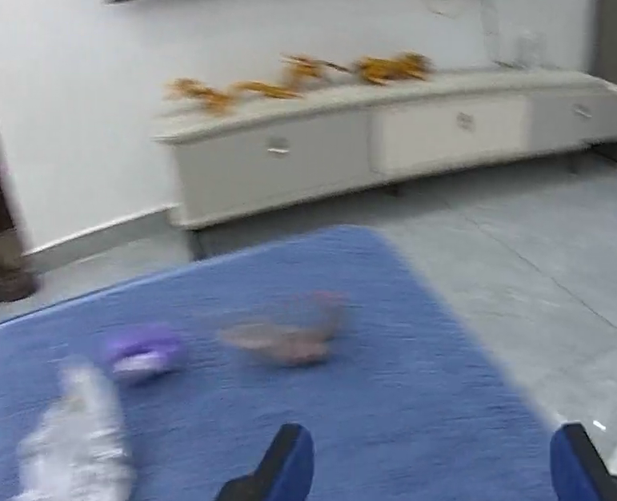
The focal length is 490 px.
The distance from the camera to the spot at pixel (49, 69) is 1.35 m.
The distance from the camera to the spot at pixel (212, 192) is 1.40 m.
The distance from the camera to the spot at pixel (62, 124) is 1.44 m.
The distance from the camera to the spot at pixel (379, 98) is 1.42 m.
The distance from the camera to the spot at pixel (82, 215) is 1.59 m.
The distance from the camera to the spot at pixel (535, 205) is 1.56 m.
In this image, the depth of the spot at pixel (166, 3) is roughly 1.37 m.
